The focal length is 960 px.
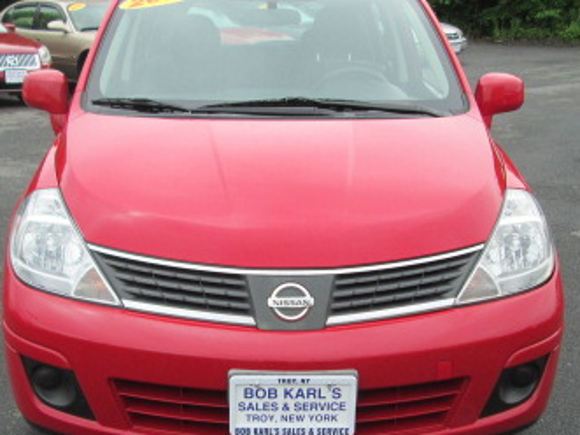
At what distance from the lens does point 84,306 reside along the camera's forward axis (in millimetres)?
2659

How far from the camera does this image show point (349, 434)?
2.59m

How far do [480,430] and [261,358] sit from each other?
2.32 feet

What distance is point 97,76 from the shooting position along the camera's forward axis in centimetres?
383

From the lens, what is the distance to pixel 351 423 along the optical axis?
8.44 feet

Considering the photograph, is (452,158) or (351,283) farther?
(452,158)

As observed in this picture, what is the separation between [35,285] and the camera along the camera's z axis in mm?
2763

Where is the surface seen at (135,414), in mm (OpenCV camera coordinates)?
(-431, 550, 2653)

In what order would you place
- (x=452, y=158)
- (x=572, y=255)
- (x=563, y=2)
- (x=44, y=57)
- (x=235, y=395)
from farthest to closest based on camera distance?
(x=563, y=2) > (x=44, y=57) > (x=572, y=255) > (x=452, y=158) > (x=235, y=395)

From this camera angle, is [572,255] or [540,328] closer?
[540,328]

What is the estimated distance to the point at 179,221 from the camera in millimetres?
2727

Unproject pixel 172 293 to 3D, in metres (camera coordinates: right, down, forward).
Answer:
(-0.32, 0.21, 2.63)

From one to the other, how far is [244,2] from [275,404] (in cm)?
214

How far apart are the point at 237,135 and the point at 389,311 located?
0.93 m

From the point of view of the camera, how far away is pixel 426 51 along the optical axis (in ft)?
13.3

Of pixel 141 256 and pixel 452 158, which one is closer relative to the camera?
pixel 141 256

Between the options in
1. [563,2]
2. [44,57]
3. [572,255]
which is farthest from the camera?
[563,2]

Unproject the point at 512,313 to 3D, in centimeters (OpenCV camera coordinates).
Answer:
(63, 27, 274)

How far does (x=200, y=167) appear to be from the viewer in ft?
9.87

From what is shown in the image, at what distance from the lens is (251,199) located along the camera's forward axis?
9.21 feet

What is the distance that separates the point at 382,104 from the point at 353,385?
1.42m

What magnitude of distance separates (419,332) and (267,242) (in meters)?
0.48

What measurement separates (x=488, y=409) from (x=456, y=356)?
23 cm
